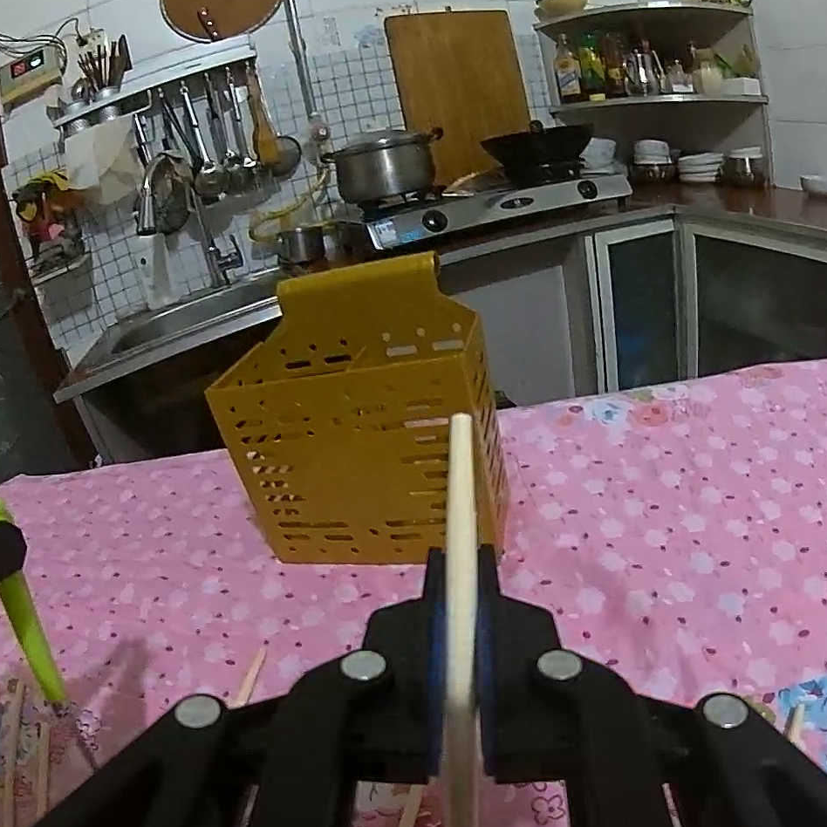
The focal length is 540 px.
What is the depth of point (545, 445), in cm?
40.1
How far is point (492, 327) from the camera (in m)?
1.252
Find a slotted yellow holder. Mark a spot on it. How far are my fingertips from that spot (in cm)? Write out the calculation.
Where the fingertips would meet: pixel (461, 569), depth ≈ 12.9 cm
Slotted yellow holder: pixel (336, 413), depth ≈ 27.4 cm
Ahead = object depth - fingertip depth = 27.4 - 12.9 = 14.5 cm
Right of the fingertips ≈ -6.3 cm
Down from the fingertips ≈ -4.1 cm
Distance = √(ahead² + right² + down²) = √(14.5² + (-6.3)² + (-4.1)²) = 16.3 cm
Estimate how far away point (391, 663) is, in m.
0.076
